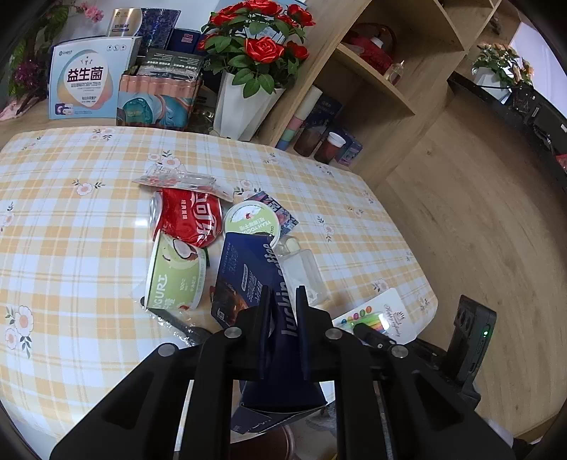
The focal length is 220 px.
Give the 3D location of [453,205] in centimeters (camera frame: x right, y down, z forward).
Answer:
(60.5, -10.4, 58.9)

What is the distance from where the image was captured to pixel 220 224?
0.283 meters

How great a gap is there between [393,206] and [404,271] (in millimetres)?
379

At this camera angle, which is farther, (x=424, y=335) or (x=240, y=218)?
(x=424, y=335)

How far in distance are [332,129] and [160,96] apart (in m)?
0.714

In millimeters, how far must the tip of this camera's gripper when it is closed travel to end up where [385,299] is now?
162

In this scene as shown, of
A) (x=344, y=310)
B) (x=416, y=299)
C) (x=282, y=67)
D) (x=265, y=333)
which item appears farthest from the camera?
(x=416, y=299)

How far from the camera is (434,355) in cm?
18.1

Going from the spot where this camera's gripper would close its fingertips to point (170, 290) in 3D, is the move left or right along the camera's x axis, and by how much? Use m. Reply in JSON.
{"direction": "left", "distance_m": 0.101}

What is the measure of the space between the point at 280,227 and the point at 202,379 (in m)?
0.312

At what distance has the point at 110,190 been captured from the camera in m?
0.264

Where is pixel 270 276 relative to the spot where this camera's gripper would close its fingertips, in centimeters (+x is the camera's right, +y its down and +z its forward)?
(-0.7, -0.9, 0.5)

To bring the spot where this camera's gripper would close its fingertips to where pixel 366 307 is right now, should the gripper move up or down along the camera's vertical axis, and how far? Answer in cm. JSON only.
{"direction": "down", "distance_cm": 5.2}

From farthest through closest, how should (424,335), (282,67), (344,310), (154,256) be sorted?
(424,335), (282,67), (344,310), (154,256)

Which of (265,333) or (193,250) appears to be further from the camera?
(193,250)

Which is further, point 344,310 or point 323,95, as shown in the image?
point 323,95

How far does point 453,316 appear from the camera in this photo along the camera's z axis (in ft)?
1.828

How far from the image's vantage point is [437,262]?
0.636 metres

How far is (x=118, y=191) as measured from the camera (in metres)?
0.272

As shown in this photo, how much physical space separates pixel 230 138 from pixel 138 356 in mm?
517

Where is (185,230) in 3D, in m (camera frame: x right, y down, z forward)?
(-0.125, -0.006, 0.264)

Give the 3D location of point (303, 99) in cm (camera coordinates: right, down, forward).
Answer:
(6.0, -37.7, 52.2)

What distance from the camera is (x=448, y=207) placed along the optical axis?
607 millimetres

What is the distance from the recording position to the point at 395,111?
647 millimetres

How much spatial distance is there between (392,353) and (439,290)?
2.568ft

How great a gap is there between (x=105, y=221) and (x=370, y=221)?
623 mm

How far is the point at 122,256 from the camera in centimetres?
22.4
